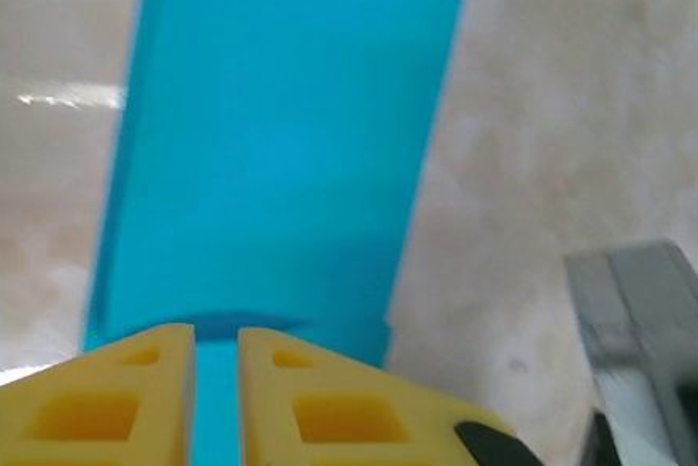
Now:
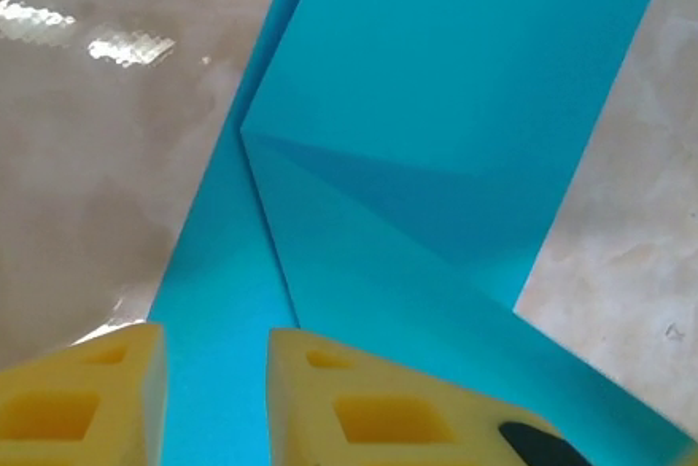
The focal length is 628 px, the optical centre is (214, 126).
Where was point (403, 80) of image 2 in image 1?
[222, 236]
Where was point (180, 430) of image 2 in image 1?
out of view
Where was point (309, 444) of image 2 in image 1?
on the gripper
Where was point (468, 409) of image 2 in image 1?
on the gripper
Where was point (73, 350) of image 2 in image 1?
on the gripper
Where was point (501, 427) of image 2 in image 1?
on the gripper
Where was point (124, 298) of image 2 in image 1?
hidden
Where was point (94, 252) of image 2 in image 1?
out of view
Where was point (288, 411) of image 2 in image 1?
on the gripper
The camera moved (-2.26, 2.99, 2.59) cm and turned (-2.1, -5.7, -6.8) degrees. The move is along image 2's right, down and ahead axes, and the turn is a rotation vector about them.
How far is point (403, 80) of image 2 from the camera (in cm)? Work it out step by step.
Same point in image 1: (222, 236)
Lens distortion: small
Corrected for the turn = (222, 236) rotated by (2.1, 5.7, 6.8) degrees = (273, 217)
Parallax in y = 217 - 80 = 137 px
Pixels from centre = 217 - 126 = 91 px
Depth = (focal length × move down - pixels from centre × move ahead) / parallax = (628 × 2.99 - 91 × 2.59) / 137 = (1877.72 - 235.69) / 137 = 1642.03 / 137 = 12.0 cm
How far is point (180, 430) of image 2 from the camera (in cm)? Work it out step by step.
Same point in image 1: out of view, so can't triangulate
Depth by eye ≈ 11.3 cm
